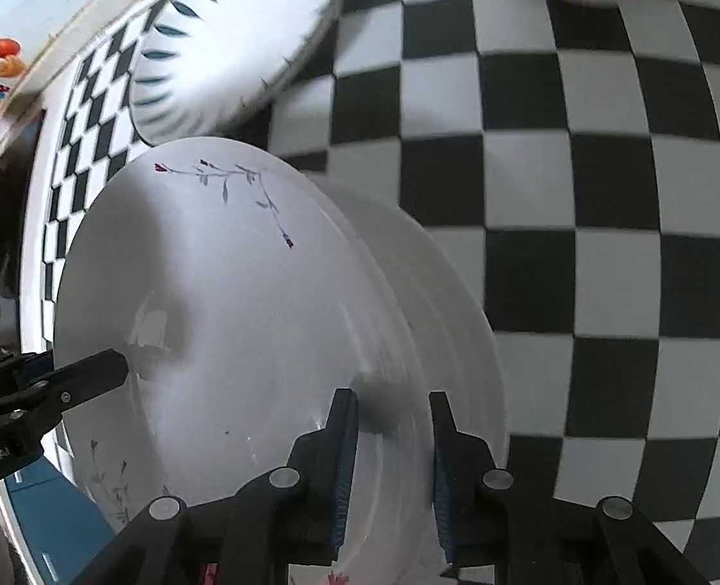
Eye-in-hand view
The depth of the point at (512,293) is 171 millimeters.
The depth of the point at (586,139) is 155 millimeters.
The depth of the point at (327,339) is 149 millimeters.
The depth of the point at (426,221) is 186 millimeters.
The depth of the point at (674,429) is 137 millimeters.
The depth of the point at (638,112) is 143 millimeters.
